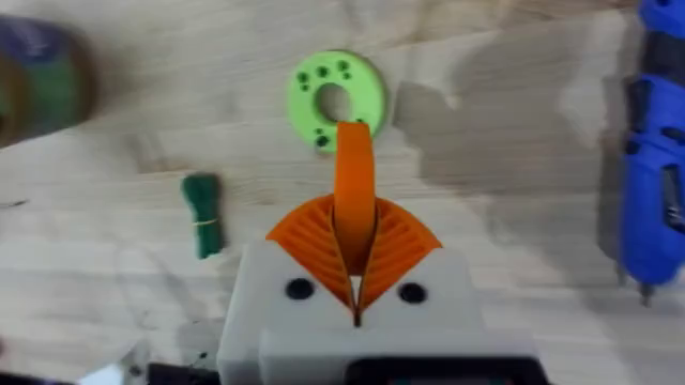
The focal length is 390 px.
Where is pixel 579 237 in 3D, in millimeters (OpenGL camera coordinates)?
(200, -44, -337)

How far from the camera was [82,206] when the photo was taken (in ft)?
1.689

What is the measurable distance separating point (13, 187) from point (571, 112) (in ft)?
2.245

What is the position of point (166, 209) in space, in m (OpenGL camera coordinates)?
(-0.218, -0.027, -0.471)

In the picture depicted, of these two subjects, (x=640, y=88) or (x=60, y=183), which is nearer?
(x=640, y=88)

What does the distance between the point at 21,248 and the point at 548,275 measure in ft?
2.310

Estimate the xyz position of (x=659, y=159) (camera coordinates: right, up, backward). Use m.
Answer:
(0.212, 0.018, -0.265)

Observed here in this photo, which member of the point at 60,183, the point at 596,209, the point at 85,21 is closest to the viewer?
the point at 596,209

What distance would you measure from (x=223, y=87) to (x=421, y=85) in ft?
0.646

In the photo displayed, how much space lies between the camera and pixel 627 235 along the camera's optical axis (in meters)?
0.292

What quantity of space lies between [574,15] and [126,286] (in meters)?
0.596

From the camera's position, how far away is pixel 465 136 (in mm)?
339

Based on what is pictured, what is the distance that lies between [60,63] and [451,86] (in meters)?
0.388

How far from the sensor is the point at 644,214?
27.9cm

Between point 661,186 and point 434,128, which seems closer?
point 661,186

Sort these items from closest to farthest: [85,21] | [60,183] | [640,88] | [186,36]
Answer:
[640,88] < [186,36] < [85,21] < [60,183]

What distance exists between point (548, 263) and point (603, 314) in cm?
6.7

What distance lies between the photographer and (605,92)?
0.297 meters

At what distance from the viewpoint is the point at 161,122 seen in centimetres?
43.1

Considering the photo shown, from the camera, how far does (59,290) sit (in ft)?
1.933

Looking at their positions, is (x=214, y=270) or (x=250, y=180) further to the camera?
(x=214, y=270)

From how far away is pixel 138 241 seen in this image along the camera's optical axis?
1.657 ft

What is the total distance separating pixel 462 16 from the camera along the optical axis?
1.013ft
